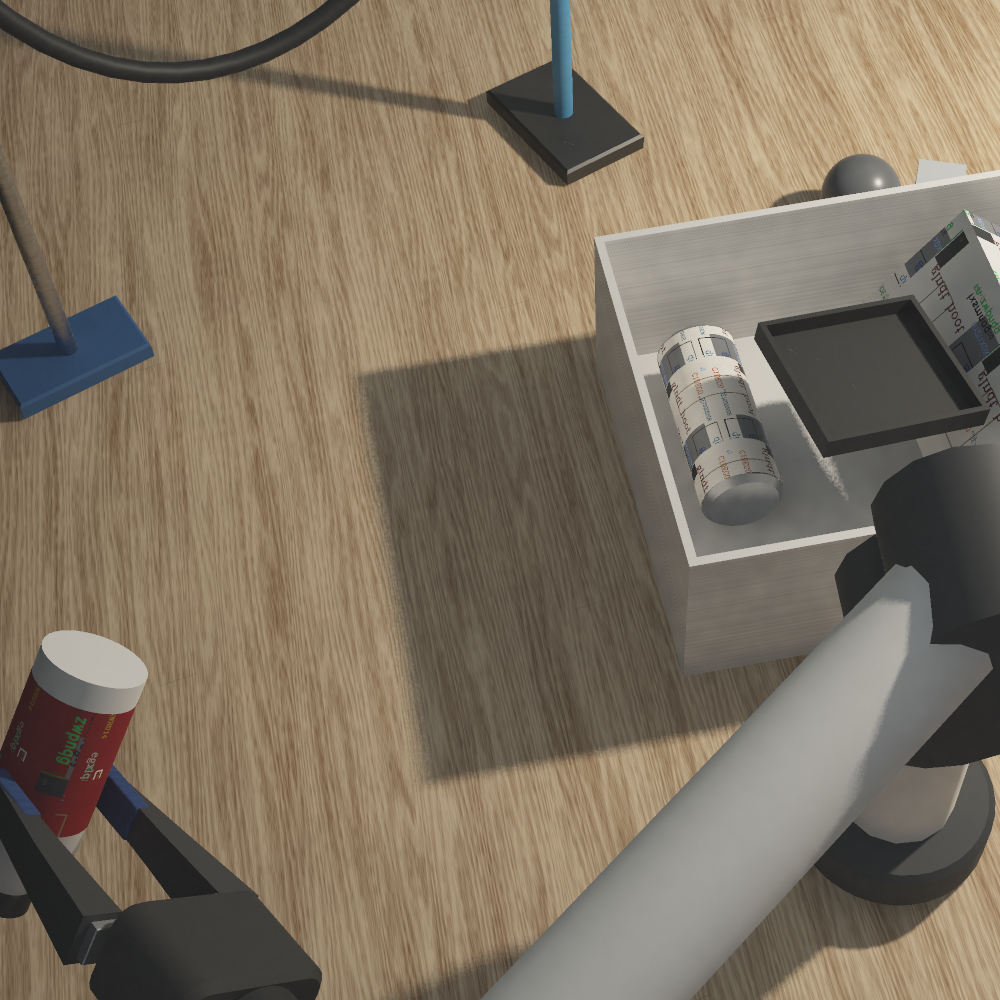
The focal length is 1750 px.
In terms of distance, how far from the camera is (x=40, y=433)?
120.8 centimetres

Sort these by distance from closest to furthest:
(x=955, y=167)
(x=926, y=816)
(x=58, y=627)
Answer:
(x=926, y=816), (x=58, y=627), (x=955, y=167)

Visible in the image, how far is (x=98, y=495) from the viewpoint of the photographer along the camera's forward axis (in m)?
1.174

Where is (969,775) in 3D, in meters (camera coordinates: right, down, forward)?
(0.262, 0.154, 0.979)

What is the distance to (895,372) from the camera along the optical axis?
1082 mm

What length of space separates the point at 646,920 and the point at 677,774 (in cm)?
31.1

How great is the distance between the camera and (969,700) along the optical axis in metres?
0.804

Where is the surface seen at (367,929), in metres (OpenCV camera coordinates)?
(-0.074, 0.241, 0.982)

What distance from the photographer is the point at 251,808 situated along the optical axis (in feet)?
3.381

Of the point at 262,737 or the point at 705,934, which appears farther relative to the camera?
the point at 262,737

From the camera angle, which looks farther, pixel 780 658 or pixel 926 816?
pixel 780 658

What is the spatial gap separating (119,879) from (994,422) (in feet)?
1.915

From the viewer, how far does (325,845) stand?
101.4 cm

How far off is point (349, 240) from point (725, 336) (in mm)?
309

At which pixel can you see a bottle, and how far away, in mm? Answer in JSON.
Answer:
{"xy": [67, 737], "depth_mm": 862}

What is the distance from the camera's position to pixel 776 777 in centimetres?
74.1

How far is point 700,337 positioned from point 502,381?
146 mm

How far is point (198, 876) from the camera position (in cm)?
85.8
